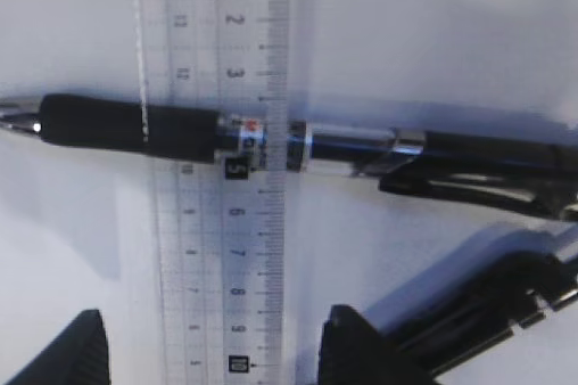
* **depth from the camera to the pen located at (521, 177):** 117 millimetres
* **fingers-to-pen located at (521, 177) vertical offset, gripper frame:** Up by 30 millimetres
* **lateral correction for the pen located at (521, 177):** Right
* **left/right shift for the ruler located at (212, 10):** Right by 1 millimetre
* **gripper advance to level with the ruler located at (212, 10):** 25 millimetres
